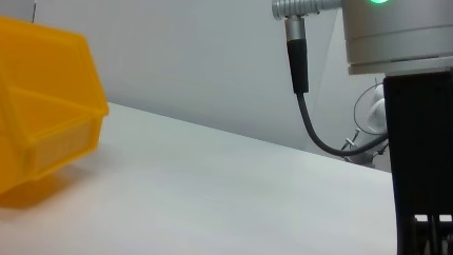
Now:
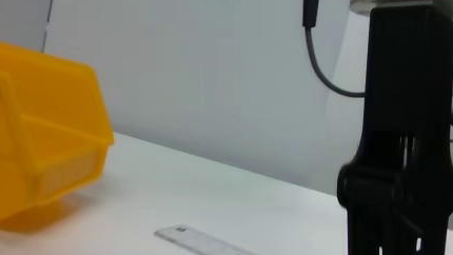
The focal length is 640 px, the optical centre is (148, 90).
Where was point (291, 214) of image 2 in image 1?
[291, 180]
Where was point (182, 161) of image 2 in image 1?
[179, 130]
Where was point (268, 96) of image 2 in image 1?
[264, 61]
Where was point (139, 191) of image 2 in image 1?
[136, 161]
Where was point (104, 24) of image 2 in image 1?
out of view
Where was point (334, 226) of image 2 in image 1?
[335, 190]
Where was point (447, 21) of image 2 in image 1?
moved
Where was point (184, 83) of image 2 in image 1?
[179, 51]
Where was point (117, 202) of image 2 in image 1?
[114, 174]
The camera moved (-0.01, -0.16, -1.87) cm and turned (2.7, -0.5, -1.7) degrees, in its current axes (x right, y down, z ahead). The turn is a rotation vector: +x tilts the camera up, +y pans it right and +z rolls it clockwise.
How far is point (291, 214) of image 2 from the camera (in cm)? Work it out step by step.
In image 1: (291, 180)
Lens distortion: small
Without the rotation = (291, 180) rotated by (-2.7, 0.5, 1.7) degrees = (295, 216)
Disparity in x = 295 - 291 = 4 px, too small to triangulate
Depth by eye ~ 68.5 cm
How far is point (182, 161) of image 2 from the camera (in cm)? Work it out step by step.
In image 1: (179, 130)
Lens distortion: small
Without the rotation = (179, 130) rotated by (-2.7, 0.5, 1.7) degrees = (183, 161)
Disparity in x = 183 - 182 = 1 px, too small to triangulate
Depth by eye ~ 80.8 cm
